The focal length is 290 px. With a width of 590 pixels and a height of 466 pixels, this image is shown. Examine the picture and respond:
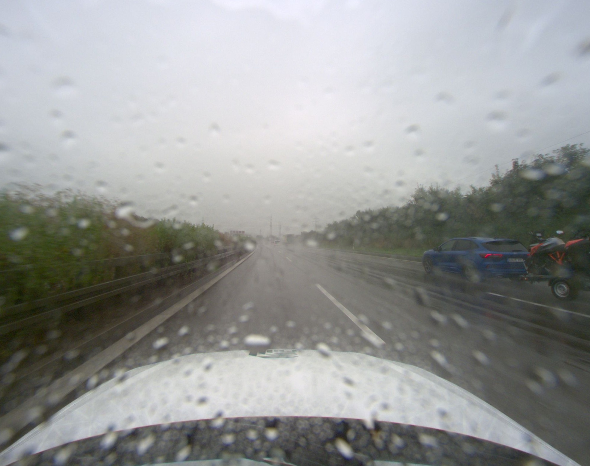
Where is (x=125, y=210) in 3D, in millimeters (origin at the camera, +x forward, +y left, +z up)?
(7262, 4470, 584)

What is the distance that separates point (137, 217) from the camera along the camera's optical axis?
357 inches

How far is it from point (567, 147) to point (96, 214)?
29687 mm

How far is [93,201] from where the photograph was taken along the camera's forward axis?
520cm

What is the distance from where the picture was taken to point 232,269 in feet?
52.2

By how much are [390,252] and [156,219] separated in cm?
3052

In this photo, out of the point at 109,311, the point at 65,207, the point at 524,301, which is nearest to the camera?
the point at 65,207

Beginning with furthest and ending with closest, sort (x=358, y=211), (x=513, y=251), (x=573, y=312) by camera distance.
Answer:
(x=358, y=211) → (x=513, y=251) → (x=573, y=312)

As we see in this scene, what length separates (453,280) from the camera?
1139 centimetres

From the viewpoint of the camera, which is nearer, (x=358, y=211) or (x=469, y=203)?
(x=469, y=203)

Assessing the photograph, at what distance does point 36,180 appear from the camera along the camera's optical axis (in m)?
3.75

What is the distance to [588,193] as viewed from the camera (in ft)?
66.7

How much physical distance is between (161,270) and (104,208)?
11.0 feet

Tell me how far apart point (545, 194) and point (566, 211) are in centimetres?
269

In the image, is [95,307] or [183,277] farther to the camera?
[183,277]

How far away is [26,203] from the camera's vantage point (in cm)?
354

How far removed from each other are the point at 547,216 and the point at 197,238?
25.9m

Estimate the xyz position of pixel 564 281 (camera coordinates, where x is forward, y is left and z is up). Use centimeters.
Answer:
(785, -659, -121)

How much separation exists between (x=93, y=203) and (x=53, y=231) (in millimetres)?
1304

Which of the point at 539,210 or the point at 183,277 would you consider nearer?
the point at 183,277

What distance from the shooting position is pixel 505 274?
9.38m

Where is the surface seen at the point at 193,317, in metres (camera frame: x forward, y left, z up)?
(5.60, 2.04, -1.67)

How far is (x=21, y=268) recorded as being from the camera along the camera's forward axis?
11.0ft
